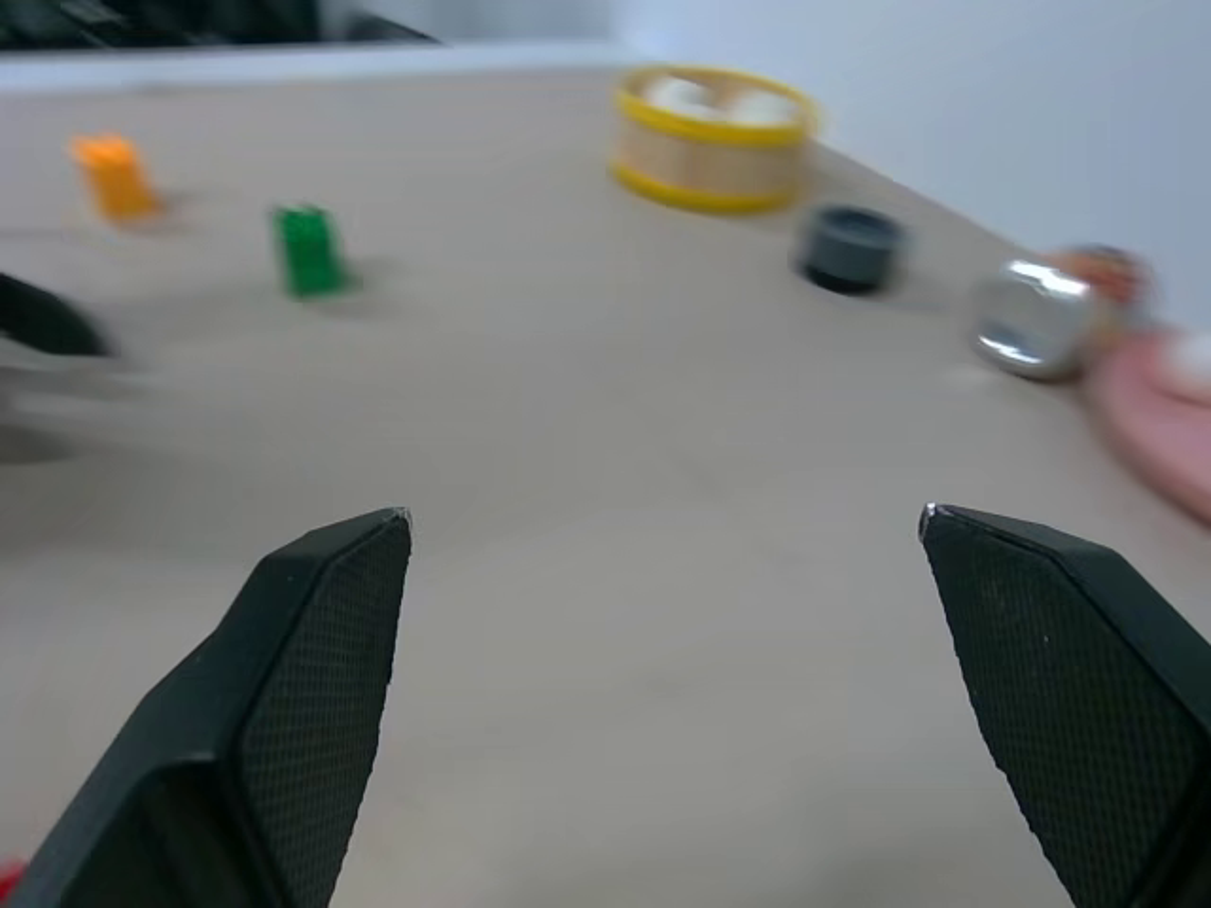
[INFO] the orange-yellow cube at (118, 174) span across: 3.1 cm.
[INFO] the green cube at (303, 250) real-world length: 4.9 cm.
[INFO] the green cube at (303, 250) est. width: 3.4 cm.
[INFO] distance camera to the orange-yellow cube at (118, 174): 45.0 cm.
